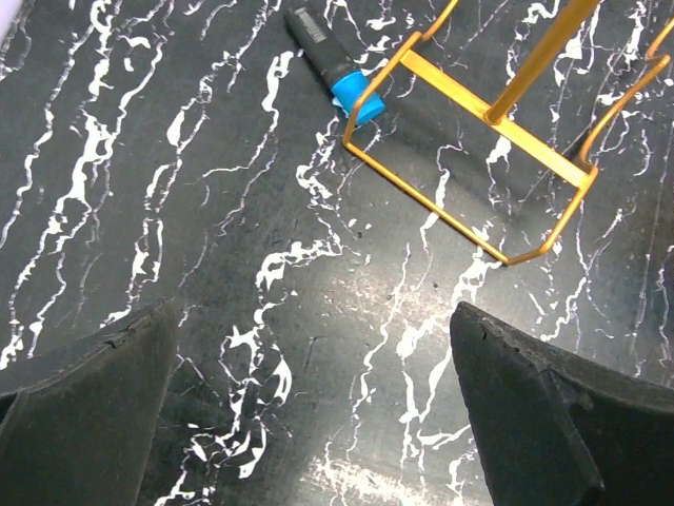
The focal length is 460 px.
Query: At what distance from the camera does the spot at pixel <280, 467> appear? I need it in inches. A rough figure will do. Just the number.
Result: 11
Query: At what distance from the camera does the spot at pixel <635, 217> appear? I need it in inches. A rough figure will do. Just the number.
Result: 14
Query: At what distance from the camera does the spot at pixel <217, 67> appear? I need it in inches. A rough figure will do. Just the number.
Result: 13
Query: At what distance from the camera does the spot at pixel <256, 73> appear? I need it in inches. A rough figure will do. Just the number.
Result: 13
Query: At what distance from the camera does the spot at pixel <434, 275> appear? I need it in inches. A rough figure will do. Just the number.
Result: 13
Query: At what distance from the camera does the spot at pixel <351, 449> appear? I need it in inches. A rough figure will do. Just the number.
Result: 12
